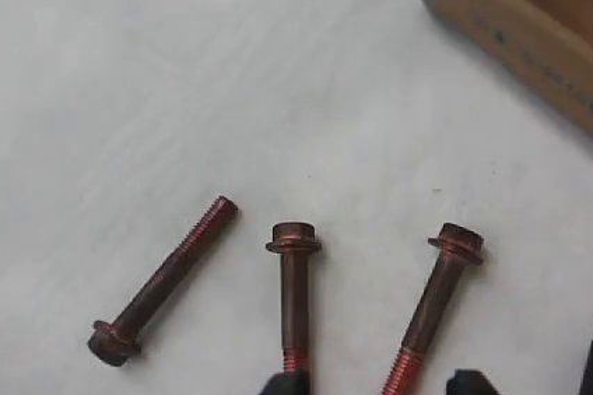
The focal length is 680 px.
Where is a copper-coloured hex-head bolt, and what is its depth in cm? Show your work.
Position in the image: (294, 240)
Endpoints: (290, 221), (310, 360)
Apparent size = sqrt((310 - 290)**2 + (360 - 221)**2) = 140 px
Actual size ~ 5.0 cm
Distance = focal length * actual size / apparent size = 680 * 5.0 / 140 = 24.3 cm
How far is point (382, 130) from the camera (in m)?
0.260
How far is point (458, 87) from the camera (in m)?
0.258
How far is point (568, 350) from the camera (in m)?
0.223
